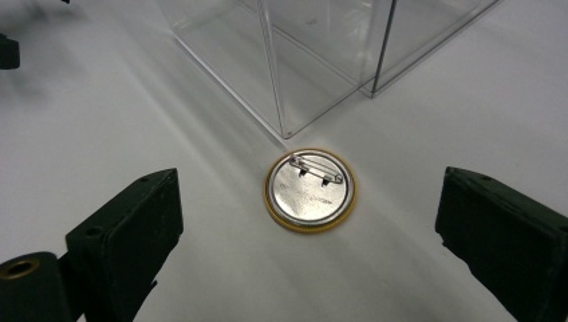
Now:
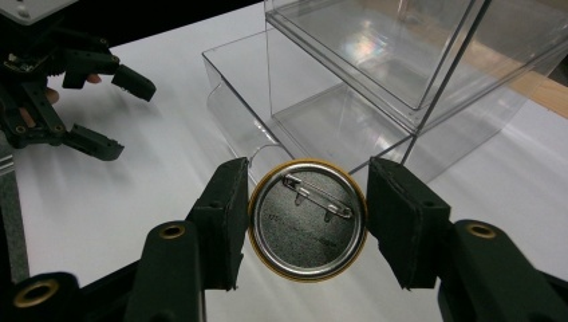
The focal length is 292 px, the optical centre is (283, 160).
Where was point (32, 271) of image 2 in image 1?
out of view
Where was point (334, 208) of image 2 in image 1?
moved
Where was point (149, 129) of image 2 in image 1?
[73, 36]
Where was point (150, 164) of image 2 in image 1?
[73, 73]
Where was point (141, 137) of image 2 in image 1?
[62, 46]
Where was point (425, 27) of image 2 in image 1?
out of view
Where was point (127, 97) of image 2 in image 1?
[46, 3]
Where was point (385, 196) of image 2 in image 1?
on the gripper
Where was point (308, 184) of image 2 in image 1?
moved
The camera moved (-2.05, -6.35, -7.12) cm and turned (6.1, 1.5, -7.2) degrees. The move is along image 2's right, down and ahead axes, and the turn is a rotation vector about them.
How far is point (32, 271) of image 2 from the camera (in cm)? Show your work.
Match in image 1: out of view, so can't triangulate
Depth ≈ 22.0 cm
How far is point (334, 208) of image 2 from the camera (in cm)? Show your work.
Match in image 1: it moved, so can't triangulate
Depth ≈ 9.3 cm
